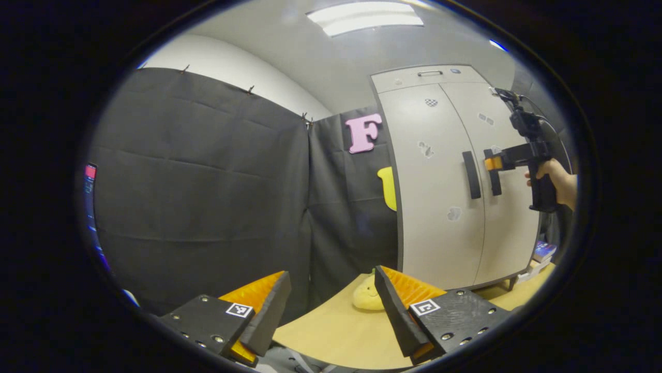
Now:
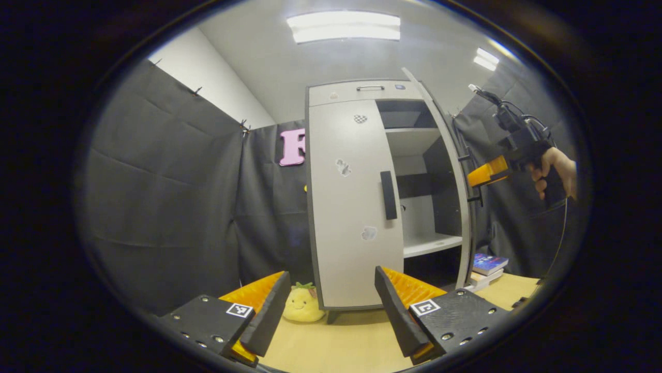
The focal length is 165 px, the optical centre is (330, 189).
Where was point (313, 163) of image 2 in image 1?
[395, 147]
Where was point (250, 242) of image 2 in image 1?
[324, 230]
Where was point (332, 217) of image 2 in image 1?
[420, 198]
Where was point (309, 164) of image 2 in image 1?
[390, 148]
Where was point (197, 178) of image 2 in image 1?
[268, 171]
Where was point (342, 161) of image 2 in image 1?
[423, 143]
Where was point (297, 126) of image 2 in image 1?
[360, 114]
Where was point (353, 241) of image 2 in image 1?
[439, 222]
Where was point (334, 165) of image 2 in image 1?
[417, 147]
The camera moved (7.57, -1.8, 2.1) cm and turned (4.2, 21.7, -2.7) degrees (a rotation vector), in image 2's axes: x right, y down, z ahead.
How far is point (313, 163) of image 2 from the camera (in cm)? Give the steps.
Match in image 1: (395, 147)
Lens distortion: too large to triangulate
Estimated depth ≈ 52.2 cm
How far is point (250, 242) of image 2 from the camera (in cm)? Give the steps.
Match in image 1: (324, 230)
Lens distortion: too large to triangulate
Estimated depth ≈ 101.7 cm
